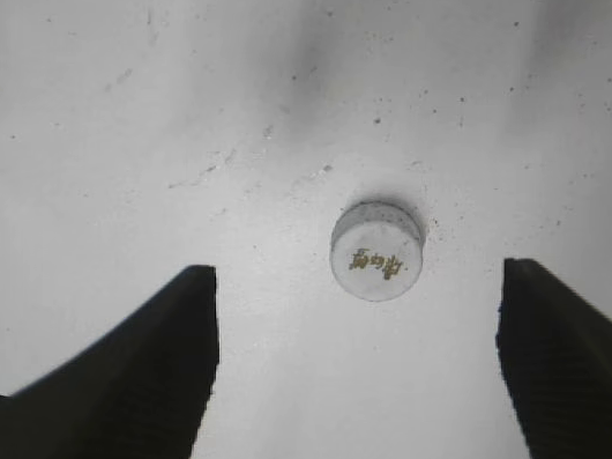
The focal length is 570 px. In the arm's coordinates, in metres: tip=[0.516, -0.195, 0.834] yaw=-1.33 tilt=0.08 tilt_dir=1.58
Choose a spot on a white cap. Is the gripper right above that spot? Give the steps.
White cap: at (378, 241)
Spot straight below the gripper: (370, 207)
Error right in the image: about 0.002 m
Error up in the image: about -0.008 m
Image right, in the arm's axes = (cos(yaw), sin(yaw)) = (cos(-1.33), sin(-1.33)) = (0.238, -0.971)
Image up, in the arm's axes = (-sin(yaw), cos(yaw)) = (0.971, 0.238)
Move = error right * image right + error up * image up = 0.002 * (0.238, -0.971) + (-0.008) * (0.971, 0.238) = (-0.007, -0.004) m
New position = tip + move = (0.516, -0.195) + (-0.007, -0.004) = (0.509, -0.199) m
Distance to move = sqrt((-0.007)^2 + (-0.004)^2) = 0.008 m
Lined up (within 0.02 m)? 0.008 < 0.02, so yes
